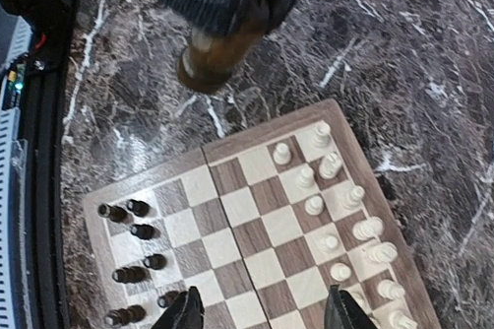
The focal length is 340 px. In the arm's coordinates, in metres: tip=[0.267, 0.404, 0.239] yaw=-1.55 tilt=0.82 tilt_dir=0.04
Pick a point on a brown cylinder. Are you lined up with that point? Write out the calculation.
Brown cylinder: pixel (215, 55)
Where the gripper would land, going straight down: (270, 278)
Gap right in the picture ≈ -0.010 m
Gap up in the picture ≈ 0.059 m
Picture right, in the arm's axes = (cos(yaw), sin(yaw)) = (cos(-1.55), sin(-1.55)) = (0.021, -1.000)
Picture up, in the arm's axes = (-sin(yaw), cos(yaw)) = (1.000, 0.021)
Move = gap right * picture right + gap up * picture up = -0.010 * (0.021, -1.000) + 0.059 * (1.000, 0.021) = (0.059, 0.011) m
New position = tip + move = (0.267, 0.404) + (0.059, 0.011) = (0.326, 0.415) m
Length of the move = sqrt(0.059^2 + 0.011^2) = 0.060 m
Lined up (within 0.02 m)? 0.060 >= 0.02, so no
